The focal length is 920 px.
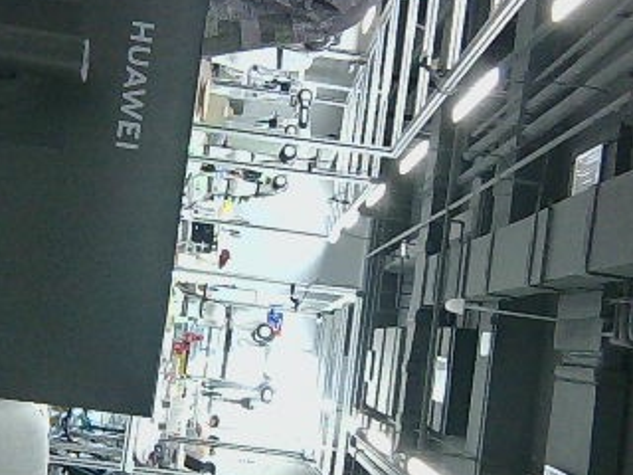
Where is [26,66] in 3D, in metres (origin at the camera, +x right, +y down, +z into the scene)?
(-0.219, -0.129, 0.694)

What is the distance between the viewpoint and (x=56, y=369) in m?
0.72

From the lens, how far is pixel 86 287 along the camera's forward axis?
2.373ft

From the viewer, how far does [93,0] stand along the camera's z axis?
2.436 ft

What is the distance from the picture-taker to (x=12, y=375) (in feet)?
2.36

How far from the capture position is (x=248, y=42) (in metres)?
1.35

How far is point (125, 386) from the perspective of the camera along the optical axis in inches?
28.46

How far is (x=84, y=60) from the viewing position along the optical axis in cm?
69.9

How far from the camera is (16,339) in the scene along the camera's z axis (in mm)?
720

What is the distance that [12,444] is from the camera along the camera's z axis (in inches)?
54.66
